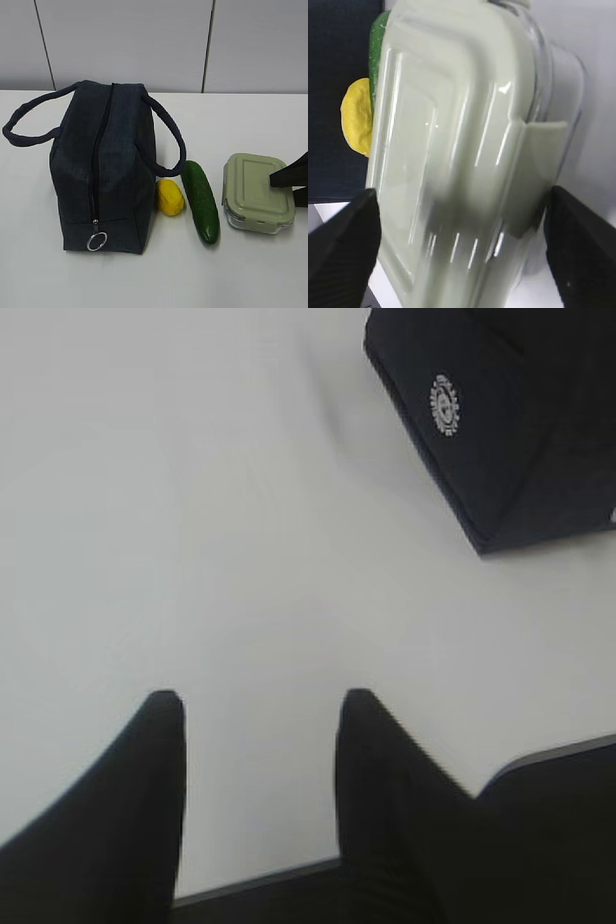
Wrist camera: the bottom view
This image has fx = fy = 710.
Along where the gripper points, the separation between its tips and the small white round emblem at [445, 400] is 12.7 inches.
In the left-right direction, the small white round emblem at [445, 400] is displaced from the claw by 4.4 inches right.
